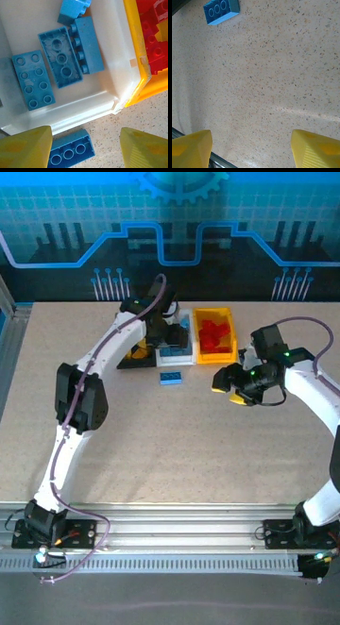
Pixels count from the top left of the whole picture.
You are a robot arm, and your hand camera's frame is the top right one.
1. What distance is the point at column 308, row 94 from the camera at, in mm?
195 mm.
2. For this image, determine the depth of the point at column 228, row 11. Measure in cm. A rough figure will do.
21 cm.
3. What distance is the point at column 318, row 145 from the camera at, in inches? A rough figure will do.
3 in.
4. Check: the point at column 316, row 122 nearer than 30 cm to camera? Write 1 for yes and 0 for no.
1
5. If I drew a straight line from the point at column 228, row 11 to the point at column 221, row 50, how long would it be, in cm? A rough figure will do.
8 cm.
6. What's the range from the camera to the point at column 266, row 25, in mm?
202 mm.
